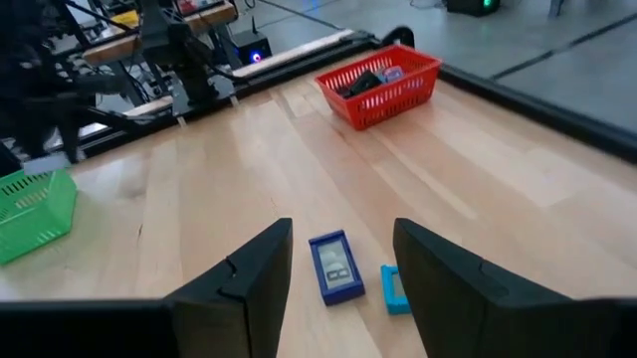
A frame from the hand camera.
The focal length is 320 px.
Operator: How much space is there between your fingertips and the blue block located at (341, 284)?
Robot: Measured from the fingertips, the blue block located at (341, 284) is 17cm away.
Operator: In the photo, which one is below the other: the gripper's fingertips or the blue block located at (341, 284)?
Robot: The blue block located at (341, 284) appears below the gripper's fingertips in the photo.
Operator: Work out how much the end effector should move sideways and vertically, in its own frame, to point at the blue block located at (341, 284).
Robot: The alignment correction needed for the blue block located at (341, 284) in the end effector's frame is 1cm right and 12cm down.
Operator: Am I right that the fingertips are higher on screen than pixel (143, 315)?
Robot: Yes.
